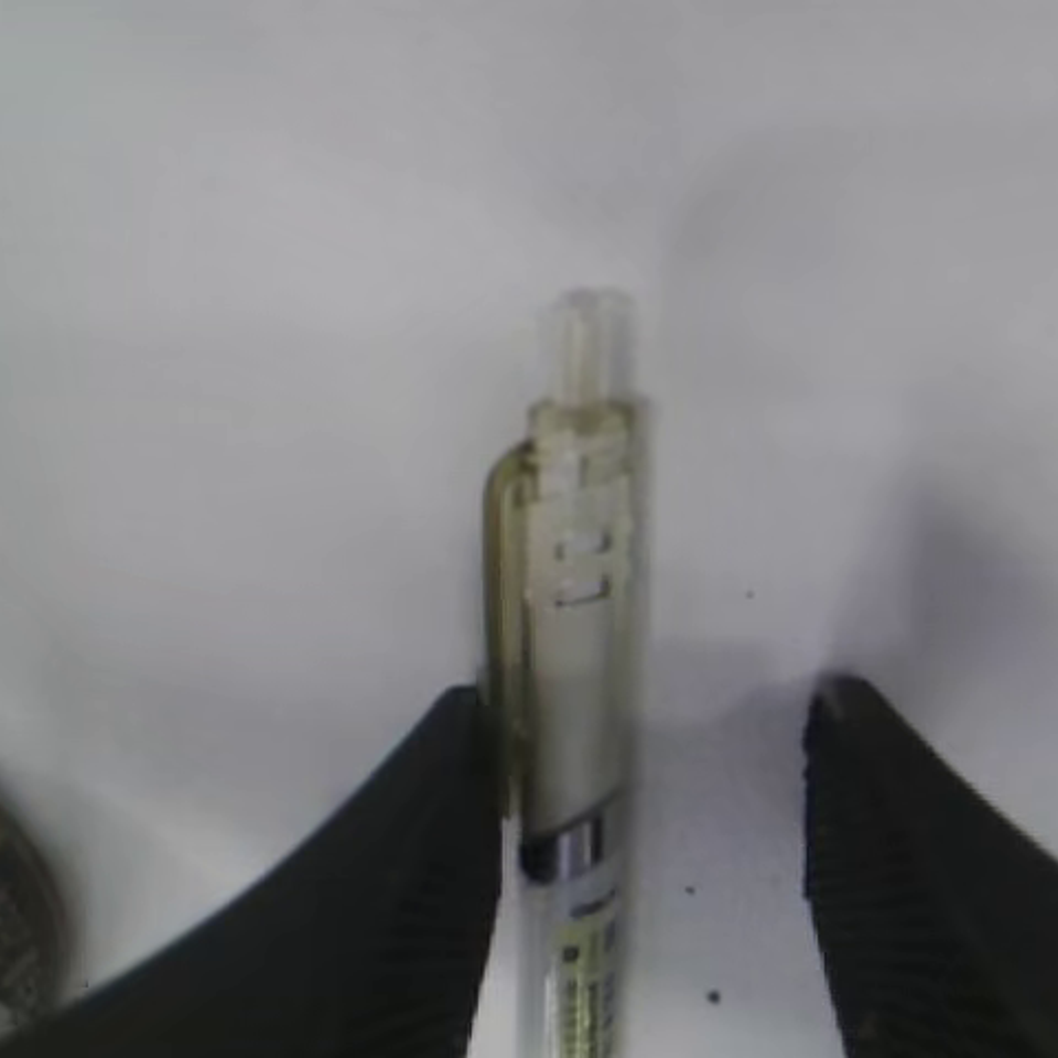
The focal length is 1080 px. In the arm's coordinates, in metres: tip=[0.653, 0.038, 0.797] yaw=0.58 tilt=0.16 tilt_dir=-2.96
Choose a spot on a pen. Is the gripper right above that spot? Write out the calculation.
Pen: pixel (571, 728)
Spot straight below the gripper: (647, 713)
Error right in the image ≈ -0.008 m
Error up in the image ≈ 0.003 m
Image right, in the arm's axes = (cos(yaw), sin(yaw)) = (cos(0.58), sin(0.58)) = (0.836, 0.548)
Image up, in the arm's axes = (-sin(yaw), cos(yaw)) = (-0.548, 0.836)
Move = error right × image right + error up × image up = -0.008 × (0.836, 0.548) + 0.003 × (-0.548, 0.836) = (-0.008, -0.002) m
Target = tip + move = (0.653, 0.038) + (-0.008, -0.002) = (0.645, 0.036) m
Length of the move = √((-0.008)² + (-0.002)²) = 0.008 m
Lined up (within 0.02 m)? 0.008 < 0.02, so yes
